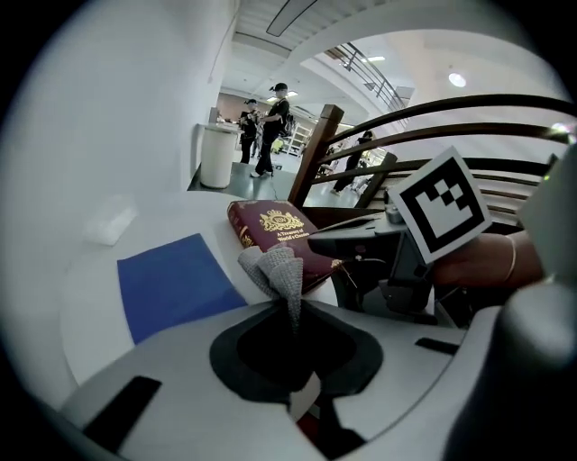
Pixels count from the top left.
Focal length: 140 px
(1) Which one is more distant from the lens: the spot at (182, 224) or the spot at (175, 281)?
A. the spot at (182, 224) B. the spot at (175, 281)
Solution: A.
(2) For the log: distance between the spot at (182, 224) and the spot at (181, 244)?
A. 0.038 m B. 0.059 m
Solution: B.
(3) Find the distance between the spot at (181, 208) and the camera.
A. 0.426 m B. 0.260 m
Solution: B.
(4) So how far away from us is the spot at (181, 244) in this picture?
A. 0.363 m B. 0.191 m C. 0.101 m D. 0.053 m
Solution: B.
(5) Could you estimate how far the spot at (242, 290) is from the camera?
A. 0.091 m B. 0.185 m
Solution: B.
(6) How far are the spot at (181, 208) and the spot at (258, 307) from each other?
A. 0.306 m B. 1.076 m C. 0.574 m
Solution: A.
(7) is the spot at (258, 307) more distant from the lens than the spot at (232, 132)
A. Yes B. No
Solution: B.
